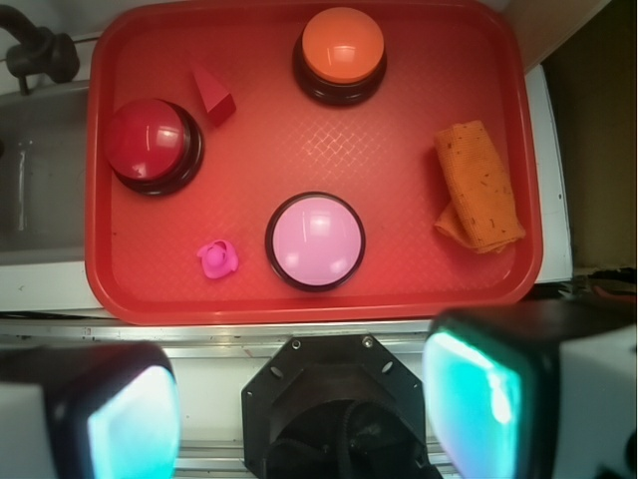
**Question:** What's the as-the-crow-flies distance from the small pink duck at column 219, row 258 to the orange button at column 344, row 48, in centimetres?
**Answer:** 21.6 cm

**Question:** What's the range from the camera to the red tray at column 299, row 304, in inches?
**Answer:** 11.5 in

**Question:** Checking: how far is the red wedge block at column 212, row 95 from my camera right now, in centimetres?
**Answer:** 29.0 cm

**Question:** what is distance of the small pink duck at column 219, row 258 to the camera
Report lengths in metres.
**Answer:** 0.293 m

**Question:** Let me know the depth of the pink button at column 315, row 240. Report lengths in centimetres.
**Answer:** 27.1 cm

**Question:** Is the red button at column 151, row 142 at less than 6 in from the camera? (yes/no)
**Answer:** No

